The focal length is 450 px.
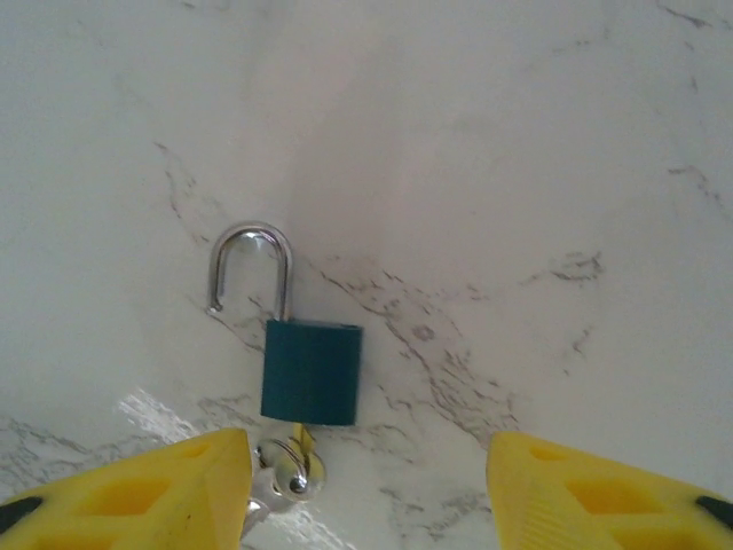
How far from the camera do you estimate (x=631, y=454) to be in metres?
0.120

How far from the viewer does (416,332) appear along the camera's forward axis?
0.120 meters

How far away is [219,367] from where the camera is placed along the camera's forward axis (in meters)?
0.121

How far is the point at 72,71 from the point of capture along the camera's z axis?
120 mm

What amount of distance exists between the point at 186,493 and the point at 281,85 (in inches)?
3.88

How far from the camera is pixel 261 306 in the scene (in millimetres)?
120

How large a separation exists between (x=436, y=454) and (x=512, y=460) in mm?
46

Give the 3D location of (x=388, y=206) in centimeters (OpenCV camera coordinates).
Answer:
(0.6, -1.9, 11.9)

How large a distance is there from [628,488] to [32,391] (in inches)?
5.57

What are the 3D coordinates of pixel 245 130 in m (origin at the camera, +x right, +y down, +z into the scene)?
(-0.032, -0.040, 0.119)

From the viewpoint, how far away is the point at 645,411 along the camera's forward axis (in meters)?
0.119

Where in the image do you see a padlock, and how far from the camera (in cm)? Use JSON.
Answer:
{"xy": [312, 372], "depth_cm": 10.9}

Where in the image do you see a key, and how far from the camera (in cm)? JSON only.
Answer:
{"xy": [301, 439], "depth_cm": 11.9}

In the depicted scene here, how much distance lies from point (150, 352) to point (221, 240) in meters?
0.036

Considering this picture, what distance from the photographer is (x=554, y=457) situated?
0.077m

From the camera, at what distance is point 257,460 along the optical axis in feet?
0.396
